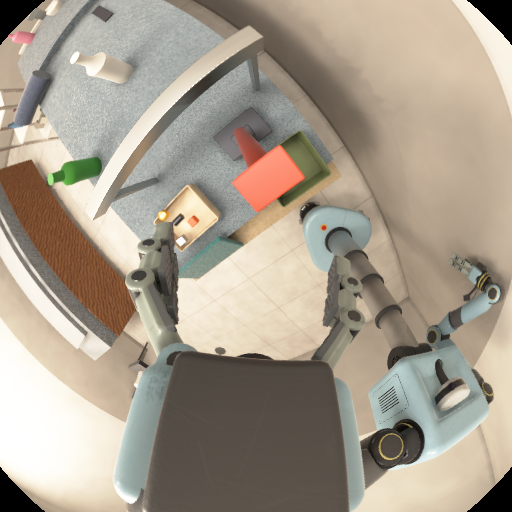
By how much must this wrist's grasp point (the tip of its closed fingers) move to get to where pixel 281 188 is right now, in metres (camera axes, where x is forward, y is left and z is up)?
(0.008, -0.022, 0.055)

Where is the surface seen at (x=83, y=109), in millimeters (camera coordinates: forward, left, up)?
(408, 663, 563)

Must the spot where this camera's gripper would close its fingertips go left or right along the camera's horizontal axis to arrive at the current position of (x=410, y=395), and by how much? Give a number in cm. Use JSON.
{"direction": "right", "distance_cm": 36.2}

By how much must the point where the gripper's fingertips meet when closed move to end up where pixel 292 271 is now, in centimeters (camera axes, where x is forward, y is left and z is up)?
(155.1, -31.5, -13.3)

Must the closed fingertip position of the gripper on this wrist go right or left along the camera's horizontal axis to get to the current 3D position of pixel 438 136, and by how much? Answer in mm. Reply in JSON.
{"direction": "right", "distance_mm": 555}

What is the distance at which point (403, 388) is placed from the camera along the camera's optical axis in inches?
12.42

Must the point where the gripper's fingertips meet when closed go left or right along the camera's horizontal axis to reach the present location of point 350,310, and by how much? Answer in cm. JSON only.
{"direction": "right", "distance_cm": 5.1}

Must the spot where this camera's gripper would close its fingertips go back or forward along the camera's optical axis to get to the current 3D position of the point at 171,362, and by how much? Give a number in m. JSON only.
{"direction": "back", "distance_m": 0.094}

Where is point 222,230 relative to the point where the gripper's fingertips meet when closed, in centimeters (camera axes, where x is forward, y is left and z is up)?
(50.1, 10.9, 8.4)

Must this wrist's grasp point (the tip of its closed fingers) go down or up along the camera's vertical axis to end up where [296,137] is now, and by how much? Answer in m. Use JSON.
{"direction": "up", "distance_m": 0.336}

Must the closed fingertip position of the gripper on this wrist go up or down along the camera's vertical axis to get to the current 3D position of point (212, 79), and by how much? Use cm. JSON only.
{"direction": "up", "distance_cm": 28.8}

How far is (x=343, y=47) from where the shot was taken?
37.6 cm

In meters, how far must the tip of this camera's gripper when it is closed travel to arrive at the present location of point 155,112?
0.295

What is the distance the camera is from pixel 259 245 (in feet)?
5.220

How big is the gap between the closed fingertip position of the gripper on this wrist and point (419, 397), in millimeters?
505

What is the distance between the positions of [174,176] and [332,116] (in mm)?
1045

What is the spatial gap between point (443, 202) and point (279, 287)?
4.787 ft

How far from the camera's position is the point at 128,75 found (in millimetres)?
364

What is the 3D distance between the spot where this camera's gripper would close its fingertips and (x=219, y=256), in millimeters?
588

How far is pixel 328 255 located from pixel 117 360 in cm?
285.3
